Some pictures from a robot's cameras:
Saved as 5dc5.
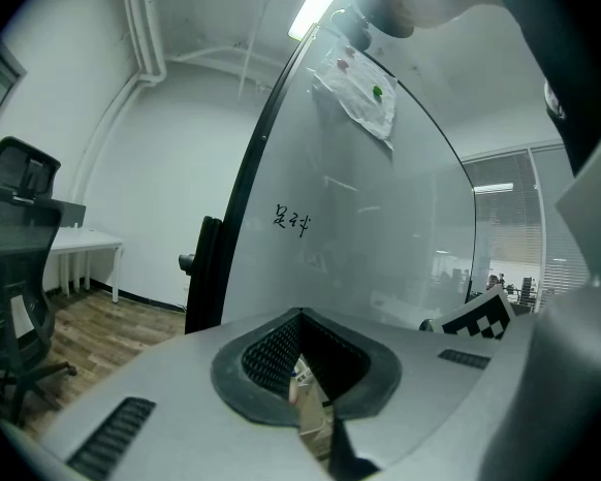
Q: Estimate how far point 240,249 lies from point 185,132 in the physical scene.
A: A string stretched from point 185,132 to point 240,249 would measure 2305 millimetres.
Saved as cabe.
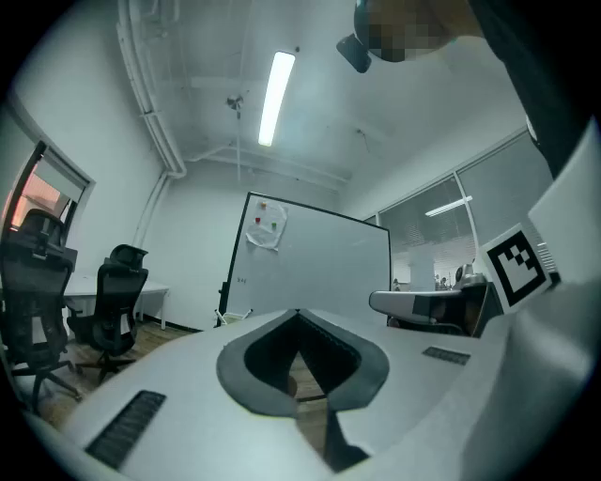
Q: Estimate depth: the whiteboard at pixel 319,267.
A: The z-distance from the camera to the whiteboard at pixel 319,267 is 876 millimetres.
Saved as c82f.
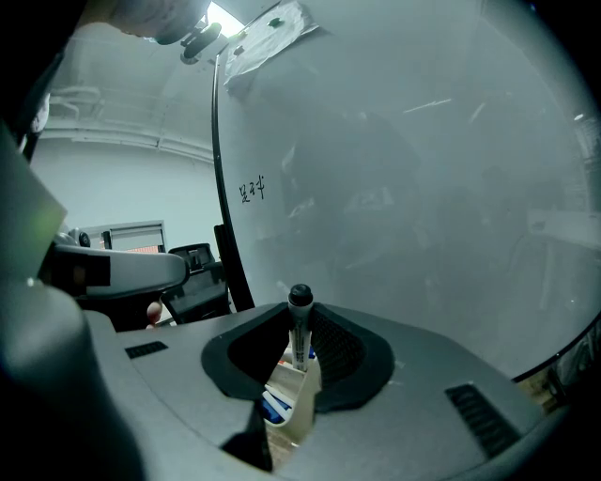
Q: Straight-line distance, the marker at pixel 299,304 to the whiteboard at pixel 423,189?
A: From the marker at pixel 299,304 to the whiteboard at pixel 423,189 it is 125 millimetres.
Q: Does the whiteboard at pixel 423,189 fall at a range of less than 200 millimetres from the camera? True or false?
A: true
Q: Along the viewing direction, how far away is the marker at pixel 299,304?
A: Seen from the camera, the marker at pixel 299,304 lies at a depth of 93 millimetres.
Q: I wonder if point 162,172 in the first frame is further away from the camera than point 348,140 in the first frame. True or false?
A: true
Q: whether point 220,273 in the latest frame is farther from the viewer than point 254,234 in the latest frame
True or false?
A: true
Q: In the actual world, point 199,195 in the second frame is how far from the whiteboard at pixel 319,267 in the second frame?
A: A straight line from point 199,195 in the second frame to the whiteboard at pixel 319,267 in the second frame would be 2764 millimetres long.
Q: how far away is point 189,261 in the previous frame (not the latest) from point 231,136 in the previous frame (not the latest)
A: The Euclidean distance from point 231,136 in the previous frame (not the latest) to point 189,261 in the previous frame (not the latest) measures 2457 millimetres.
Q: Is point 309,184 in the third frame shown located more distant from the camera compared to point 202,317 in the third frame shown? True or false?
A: false
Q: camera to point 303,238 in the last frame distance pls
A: Along the camera's viewing axis, point 303,238 in the last frame is 144 millimetres out.
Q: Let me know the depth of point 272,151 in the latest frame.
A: Point 272,151 in the latest frame has a depth from the camera of 148 millimetres.
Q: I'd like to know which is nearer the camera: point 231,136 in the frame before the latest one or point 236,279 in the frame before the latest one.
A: The nearer to the camera, of point 231,136 in the frame before the latest one and point 236,279 in the frame before the latest one, is point 236,279 in the frame before the latest one.
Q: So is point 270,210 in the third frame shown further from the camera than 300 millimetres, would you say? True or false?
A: false
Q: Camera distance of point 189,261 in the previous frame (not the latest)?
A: From where the picture was taken, point 189,261 in the previous frame (not the latest) is about 2105 millimetres away.
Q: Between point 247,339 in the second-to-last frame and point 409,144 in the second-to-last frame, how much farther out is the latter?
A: The depth of point 409,144 in the second-to-last frame minus the depth of point 247,339 in the second-to-last frame comes out to 1507 millimetres.
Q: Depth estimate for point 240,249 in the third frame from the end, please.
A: The z-distance from the camera to point 240,249 in the third frame from the end is 170 millimetres.
